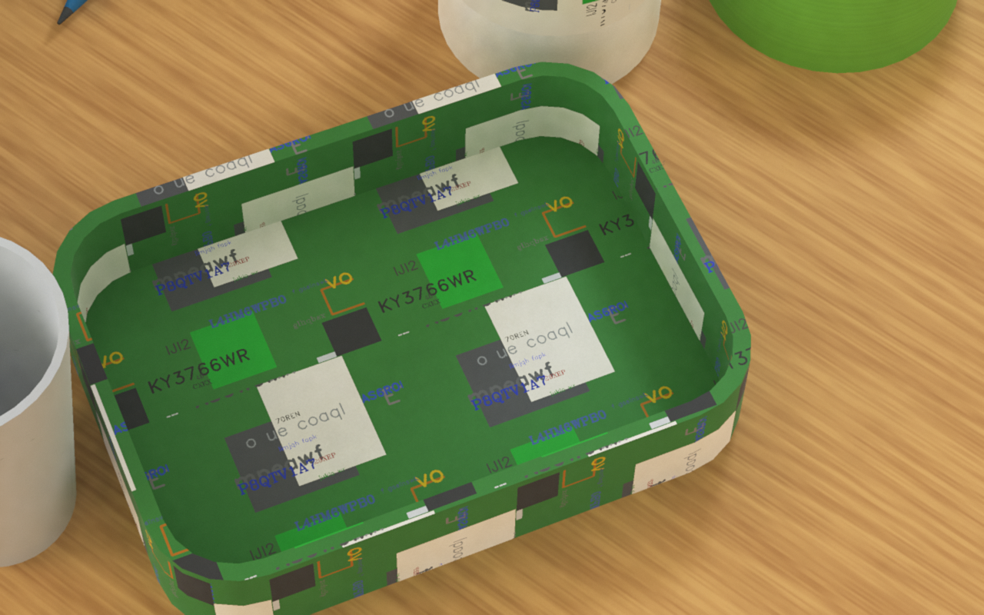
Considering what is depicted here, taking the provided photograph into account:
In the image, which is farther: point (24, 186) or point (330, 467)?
point (24, 186)

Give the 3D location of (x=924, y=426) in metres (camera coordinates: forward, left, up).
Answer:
(0.923, -0.156, -0.043)

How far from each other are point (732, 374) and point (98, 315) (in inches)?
9.23

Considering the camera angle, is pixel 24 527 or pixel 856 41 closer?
pixel 24 527

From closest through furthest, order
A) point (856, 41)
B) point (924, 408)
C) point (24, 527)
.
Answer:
1. point (24, 527)
2. point (924, 408)
3. point (856, 41)

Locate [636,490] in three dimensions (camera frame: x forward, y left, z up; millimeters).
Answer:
(906, -51, -65)

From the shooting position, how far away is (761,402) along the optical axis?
92.7cm

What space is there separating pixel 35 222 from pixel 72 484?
12.5 cm

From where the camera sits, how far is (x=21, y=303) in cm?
84.4

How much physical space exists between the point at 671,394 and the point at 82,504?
214mm

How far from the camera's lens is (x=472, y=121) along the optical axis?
0.96 m

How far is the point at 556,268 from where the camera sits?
0.95 metres

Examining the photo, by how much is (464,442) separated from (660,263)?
0.341ft

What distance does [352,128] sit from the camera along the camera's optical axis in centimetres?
93.6

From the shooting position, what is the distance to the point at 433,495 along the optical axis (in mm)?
902

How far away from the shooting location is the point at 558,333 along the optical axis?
0.94 metres

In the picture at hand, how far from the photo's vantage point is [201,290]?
94.5 centimetres
